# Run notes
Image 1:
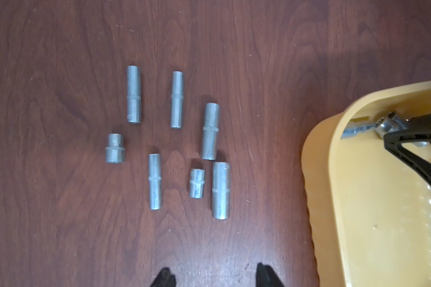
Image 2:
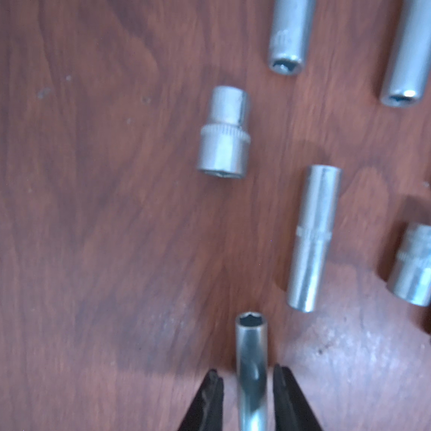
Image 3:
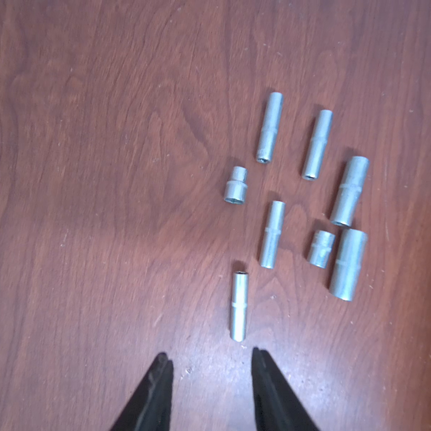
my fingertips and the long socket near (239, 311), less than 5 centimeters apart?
Nope

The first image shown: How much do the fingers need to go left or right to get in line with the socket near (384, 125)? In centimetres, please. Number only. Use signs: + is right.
16.1

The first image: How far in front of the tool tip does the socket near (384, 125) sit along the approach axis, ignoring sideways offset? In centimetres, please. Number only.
13.7

